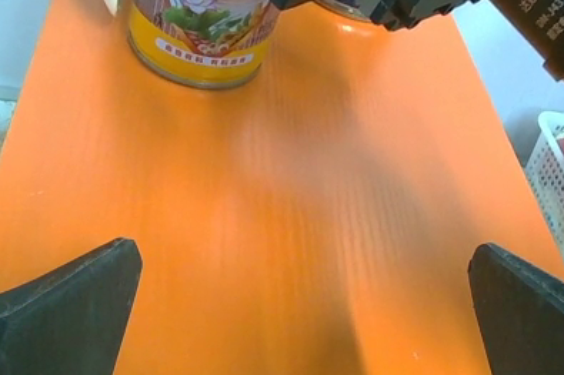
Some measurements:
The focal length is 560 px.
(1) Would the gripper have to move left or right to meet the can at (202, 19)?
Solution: left
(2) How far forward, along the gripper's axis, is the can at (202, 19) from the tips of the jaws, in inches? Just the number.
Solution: 4.3
